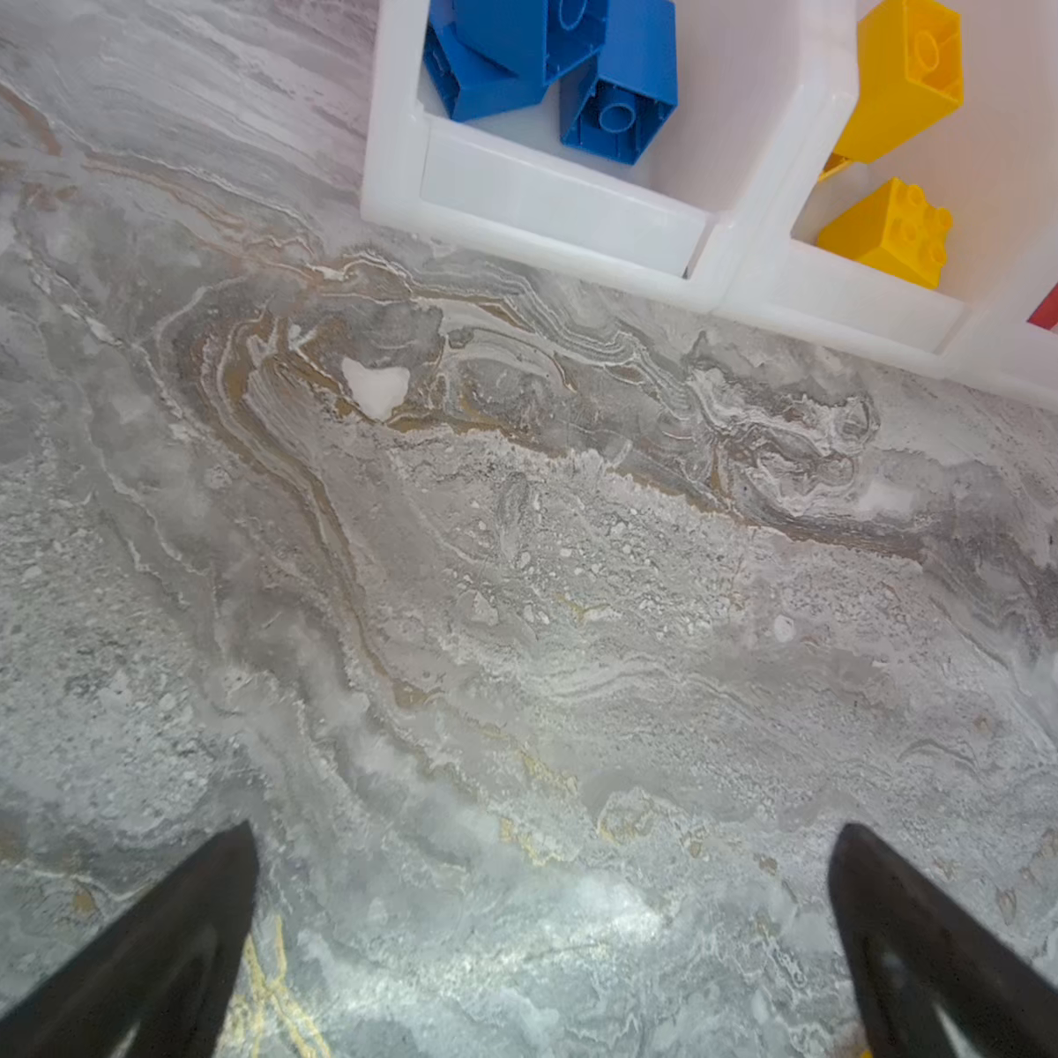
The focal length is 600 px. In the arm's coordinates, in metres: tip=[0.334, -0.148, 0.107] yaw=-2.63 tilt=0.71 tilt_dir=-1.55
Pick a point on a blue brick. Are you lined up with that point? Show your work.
Blue brick: at (622, 93)
Spot straight below the gripper: (418, 742)
Error right in the image ≈ 0.059 m
Error up in the image ≈ 0.204 m
Image right, in the arm's axes = (cos(yaw), sin(yaw)) = (cos(-2.63), sin(-2.63)) = (-0.872, -0.490)
Image up, in the arm's axes = (-sin(yaw), cos(yaw)) = (0.490, -0.872)
Move = error right × image right + error up × image up = 0.059 × (-0.872, -0.490) + 0.204 × (0.490, -0.872) = (0.049, -0.207) m
Target = tip + move = (0.334, -0.148) + (0.049, -0.207) = (0.383, -0.355) m
Length of the move = √(0.049² + (-0.207)²) = 0.213 m
Lined up (within 0.02 m)? 0.213 ≥ 0.02, so no
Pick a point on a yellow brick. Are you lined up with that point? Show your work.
Yellow brick: at (893, 233)
Spot straight below the gripper: (418, 742)
Error right in the image ≈ 0.168 m
Error up in the image ≈ 0.170 m
Image right, in the arm's axes = (cos(yaw), sin(yaw)) = (cos(-2.63), sin(-2.63)) = (-0.872, -0.490)
Image up, in the arm's axes = (-sin(yaw), cos(yaw)) = (0.490, -0.872)
Move = error right × image right + error up × image up = 0.168 × (-0.872, -0.490) + 0.170 × (0.490, -0.872) = (-0.063, -0.231) m
Target = tip + move = (0.334, -0.148) + (-0.063, -0.231) = (0.271, -0.379) m
Length of the move = √((-0.063)² + (-0.231)²) = 0.239 m
Lined up (within 0.02 m)? 0.239 ≥ 0.02, so no
